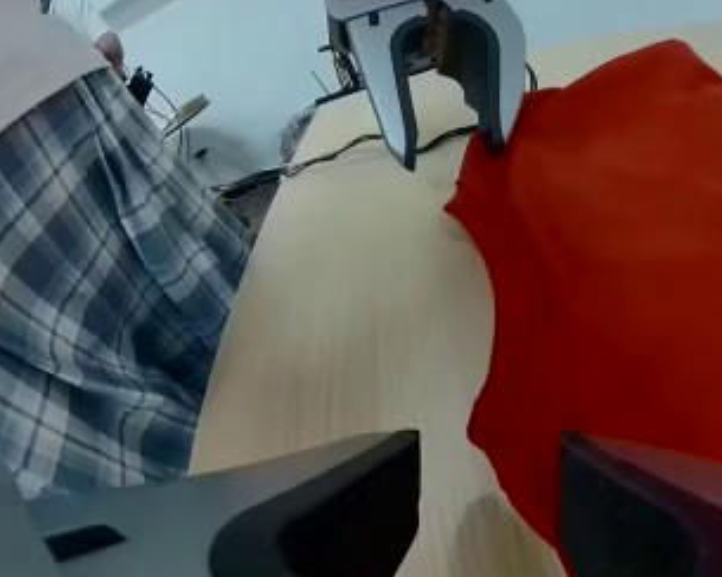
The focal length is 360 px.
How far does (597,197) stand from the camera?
161 mm

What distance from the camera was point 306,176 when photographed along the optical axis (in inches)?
15.37

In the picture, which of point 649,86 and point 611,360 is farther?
point 649,86

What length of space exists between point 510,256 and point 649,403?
0.100 meters

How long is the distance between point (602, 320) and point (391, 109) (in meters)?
0.155

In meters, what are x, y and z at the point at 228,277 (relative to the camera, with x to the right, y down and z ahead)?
(-0.112, -0.008, 0.315)

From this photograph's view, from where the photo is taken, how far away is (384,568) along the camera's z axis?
86 mm

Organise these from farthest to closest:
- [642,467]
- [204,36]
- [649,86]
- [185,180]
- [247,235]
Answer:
1. [204,36]
2. [247,235]
3. [185,180]
4. [649,86]
5. [642,467]

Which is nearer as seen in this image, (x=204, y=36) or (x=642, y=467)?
(x=642, y=467)

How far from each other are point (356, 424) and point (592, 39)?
619 millimetres

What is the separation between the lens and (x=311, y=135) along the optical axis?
469mm

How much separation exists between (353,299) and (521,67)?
0.178 meters

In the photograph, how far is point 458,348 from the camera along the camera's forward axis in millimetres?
172

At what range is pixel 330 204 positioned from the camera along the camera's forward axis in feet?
1.069

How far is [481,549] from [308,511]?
0.283ft

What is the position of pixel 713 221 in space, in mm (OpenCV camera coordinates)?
(169, -32, 116)

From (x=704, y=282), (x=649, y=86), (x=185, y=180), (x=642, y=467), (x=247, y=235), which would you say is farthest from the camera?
(x=247, y=235)

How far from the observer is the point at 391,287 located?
22.2 centimetres

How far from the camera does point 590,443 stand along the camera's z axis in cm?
7.5

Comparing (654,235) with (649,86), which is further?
(649,86)

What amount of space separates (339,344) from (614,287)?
0.148 meters

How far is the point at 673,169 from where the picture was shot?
14.6 cm

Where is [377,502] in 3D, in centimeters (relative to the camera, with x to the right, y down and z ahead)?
(0.1, 5.2, 8.3)
